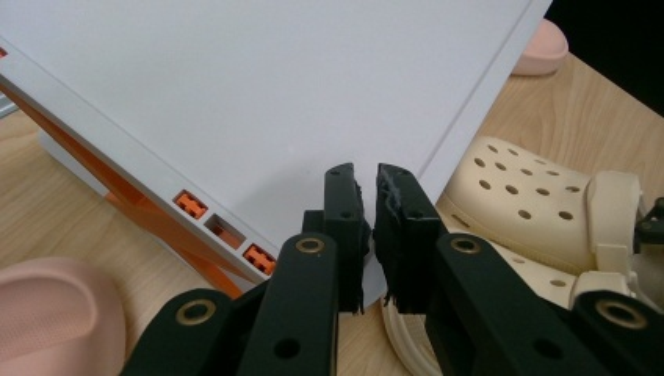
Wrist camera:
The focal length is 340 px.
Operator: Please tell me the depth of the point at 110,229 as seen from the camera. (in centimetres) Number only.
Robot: 26
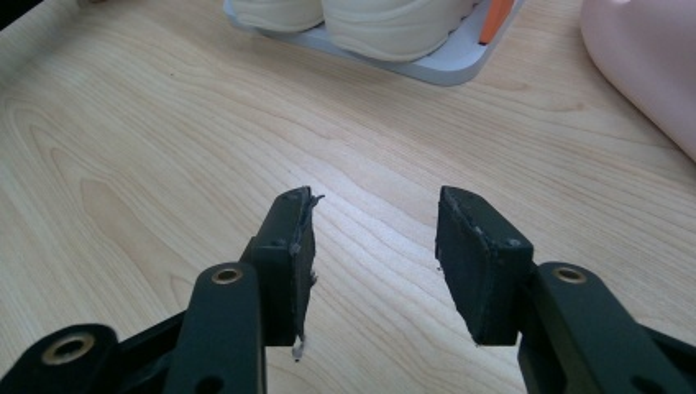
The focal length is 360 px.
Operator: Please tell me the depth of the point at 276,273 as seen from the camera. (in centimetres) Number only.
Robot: 7
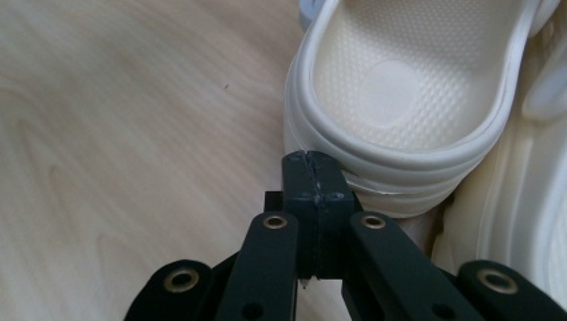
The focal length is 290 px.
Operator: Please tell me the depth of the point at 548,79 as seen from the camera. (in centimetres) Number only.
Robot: 12
